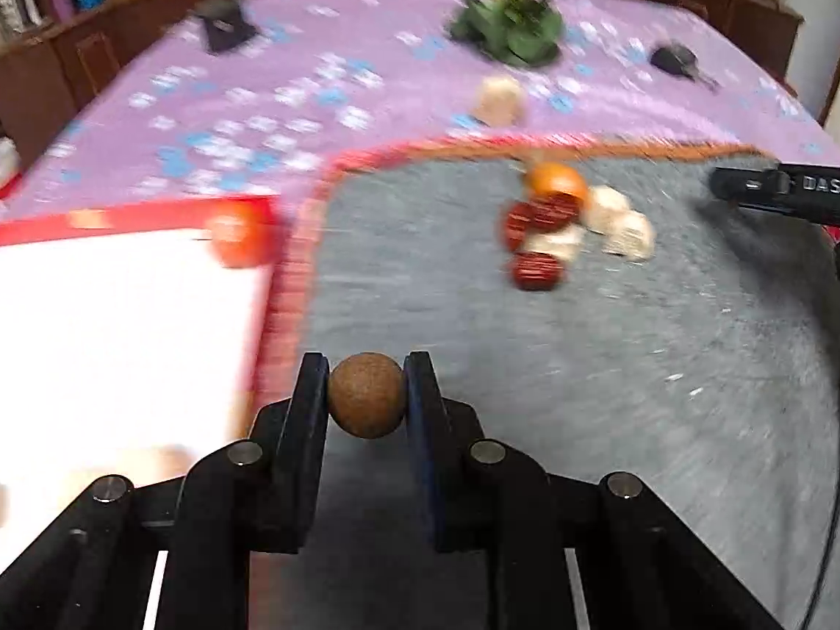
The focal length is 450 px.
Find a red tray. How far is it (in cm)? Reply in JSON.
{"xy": [93, 216], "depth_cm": 25.8}
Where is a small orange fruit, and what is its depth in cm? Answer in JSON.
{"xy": [238, 238], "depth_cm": 22.8}
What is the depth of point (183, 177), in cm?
32.0
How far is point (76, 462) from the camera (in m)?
0.16
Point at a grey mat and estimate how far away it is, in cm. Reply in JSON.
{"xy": [644, 356], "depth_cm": 17.9}
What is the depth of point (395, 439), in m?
0.17
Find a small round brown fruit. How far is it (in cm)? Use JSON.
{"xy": [367, 394], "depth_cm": 10.6}
